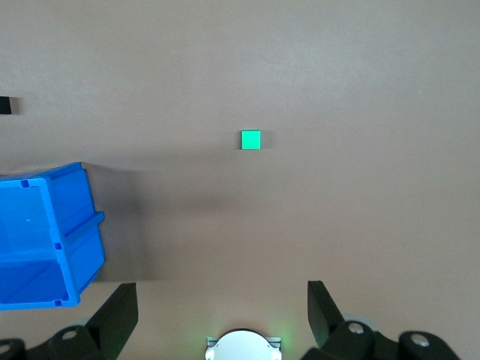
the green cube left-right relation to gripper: right
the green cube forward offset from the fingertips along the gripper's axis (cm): 40
